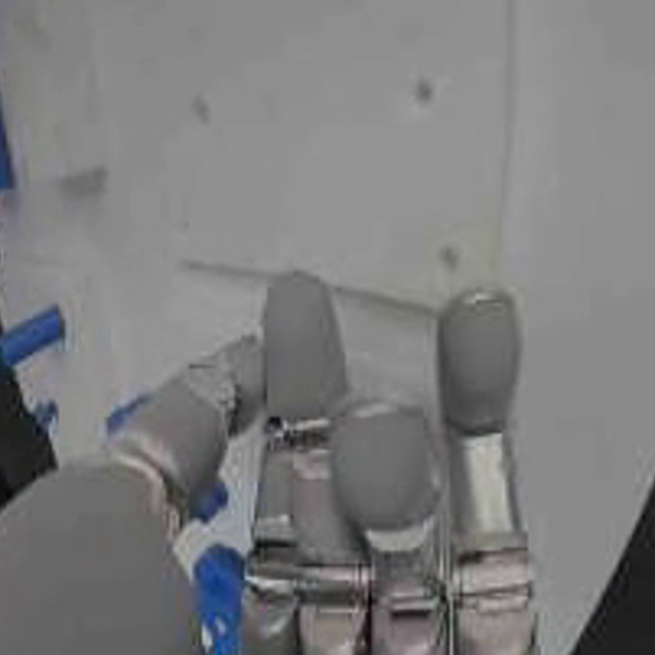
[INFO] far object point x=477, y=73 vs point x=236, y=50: point x=236, y=50
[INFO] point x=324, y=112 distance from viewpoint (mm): 125
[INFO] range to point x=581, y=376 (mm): 111
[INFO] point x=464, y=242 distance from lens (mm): 116
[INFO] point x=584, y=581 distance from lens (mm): 118
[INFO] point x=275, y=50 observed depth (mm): 126
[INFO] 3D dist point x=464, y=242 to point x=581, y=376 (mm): 41
